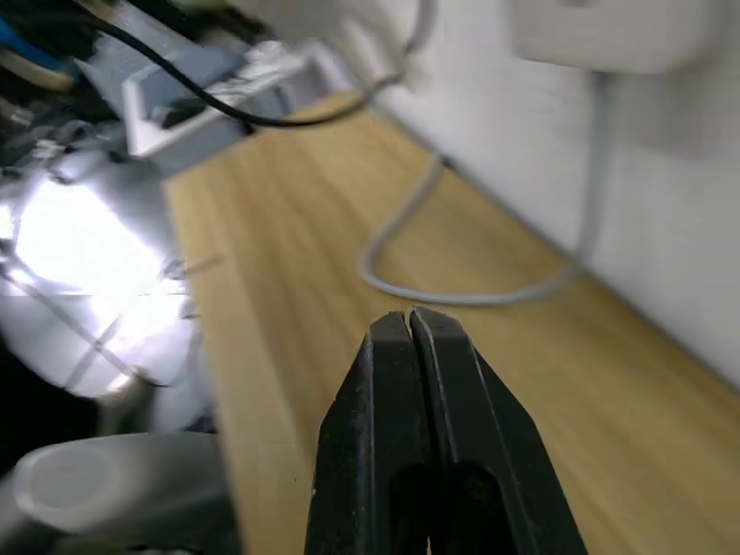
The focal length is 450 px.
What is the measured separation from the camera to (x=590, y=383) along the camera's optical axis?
279 mm

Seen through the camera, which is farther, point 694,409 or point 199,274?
point 199,274

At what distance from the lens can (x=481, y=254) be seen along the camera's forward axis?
0.373 m

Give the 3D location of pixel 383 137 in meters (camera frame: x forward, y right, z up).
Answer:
(0.545, 0.017, 0.177)

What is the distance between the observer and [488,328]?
0.324 metres

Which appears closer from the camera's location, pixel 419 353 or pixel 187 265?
pixel 419 353

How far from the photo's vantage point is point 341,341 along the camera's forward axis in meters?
0.357

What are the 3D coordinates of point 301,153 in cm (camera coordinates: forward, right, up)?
(57.9, -8.8, 16.7)

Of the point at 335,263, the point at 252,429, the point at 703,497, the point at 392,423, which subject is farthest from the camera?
the point at 335,263

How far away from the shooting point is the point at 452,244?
391 mm

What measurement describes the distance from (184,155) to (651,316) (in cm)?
86.5

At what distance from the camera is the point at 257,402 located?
34.3cm

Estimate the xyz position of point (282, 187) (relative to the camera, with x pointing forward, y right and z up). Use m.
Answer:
(0.537, -0.103, 0.113)

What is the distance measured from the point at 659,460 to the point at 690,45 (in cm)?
20.4

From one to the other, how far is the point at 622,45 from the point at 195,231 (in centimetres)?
46.8

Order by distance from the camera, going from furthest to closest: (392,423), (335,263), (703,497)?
(335,263) > (703,497) > (392,423)

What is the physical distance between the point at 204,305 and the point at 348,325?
0.159 m

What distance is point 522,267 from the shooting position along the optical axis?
352 millimetres

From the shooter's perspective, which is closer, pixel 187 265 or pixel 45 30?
pixel 45 30

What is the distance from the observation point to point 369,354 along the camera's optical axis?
76mm

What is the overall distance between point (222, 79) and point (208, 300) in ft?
2.144

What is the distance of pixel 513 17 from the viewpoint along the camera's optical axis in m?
0.216
